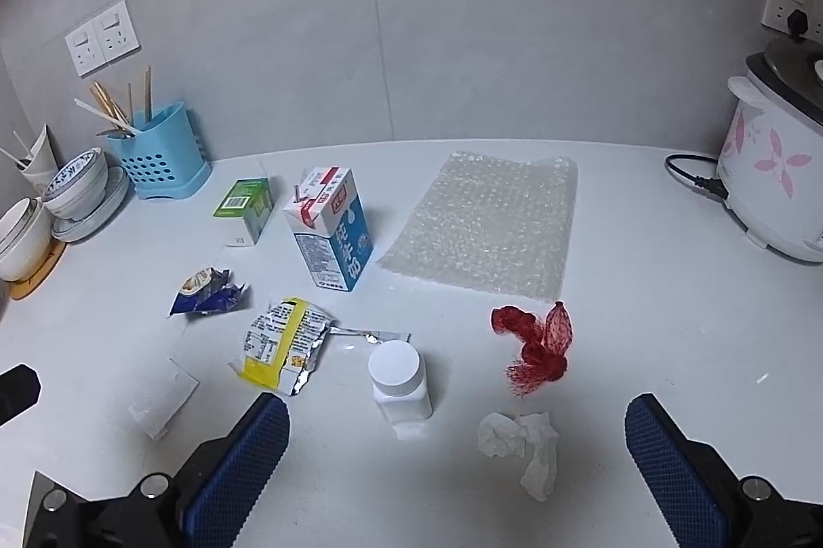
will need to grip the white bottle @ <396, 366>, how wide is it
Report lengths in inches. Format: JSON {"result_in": 1.5}
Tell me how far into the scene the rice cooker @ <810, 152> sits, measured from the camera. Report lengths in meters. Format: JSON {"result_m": 0.308}
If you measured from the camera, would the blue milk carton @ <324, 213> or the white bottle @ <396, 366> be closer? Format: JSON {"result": "white bottle"}
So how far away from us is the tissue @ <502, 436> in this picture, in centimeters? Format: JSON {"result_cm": 29.0}
